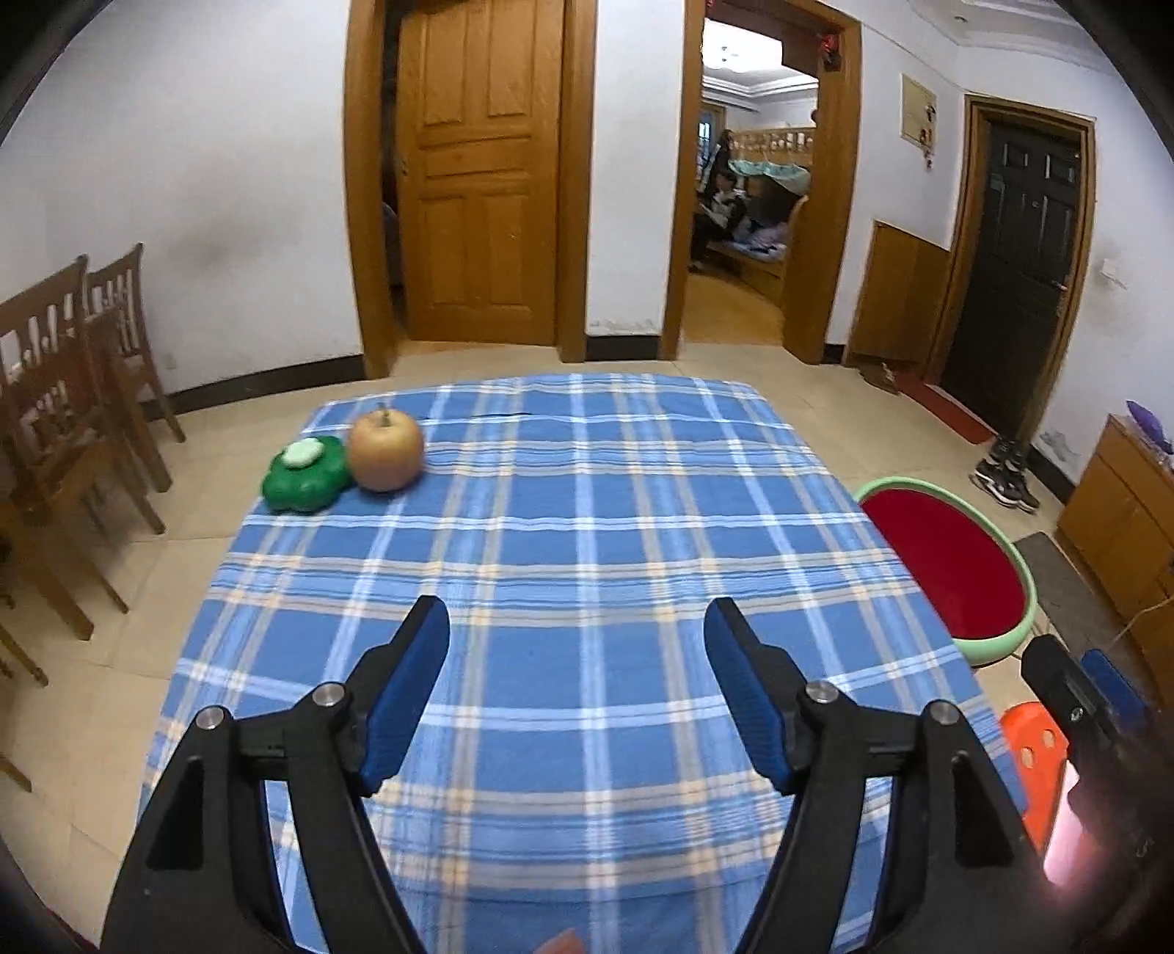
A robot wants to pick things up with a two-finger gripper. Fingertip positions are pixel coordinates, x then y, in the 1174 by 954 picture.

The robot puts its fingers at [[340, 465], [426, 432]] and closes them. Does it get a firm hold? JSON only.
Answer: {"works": true}

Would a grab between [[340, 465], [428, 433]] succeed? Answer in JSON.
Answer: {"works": true}

